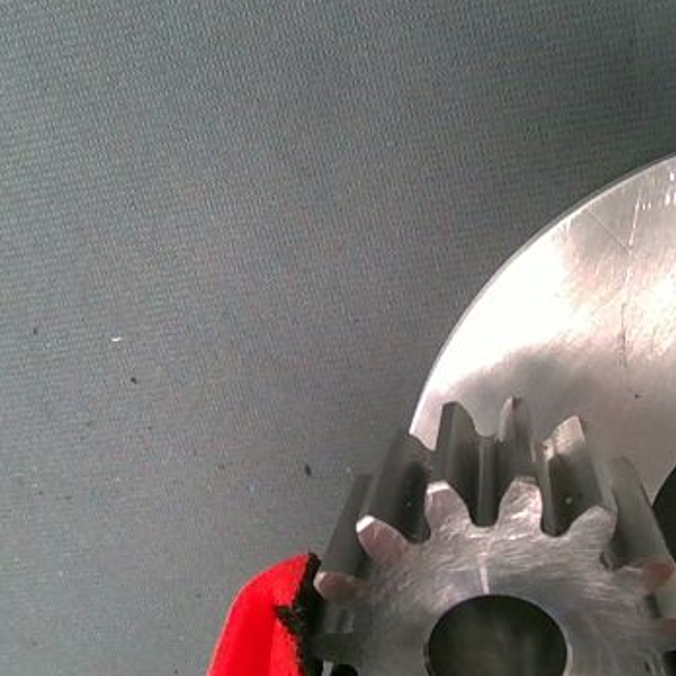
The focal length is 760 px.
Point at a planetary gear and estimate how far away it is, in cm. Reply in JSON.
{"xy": [503, 638], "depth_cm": 8.4}
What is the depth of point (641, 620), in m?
0.078
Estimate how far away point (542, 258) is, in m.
0.115
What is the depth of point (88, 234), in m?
0.126
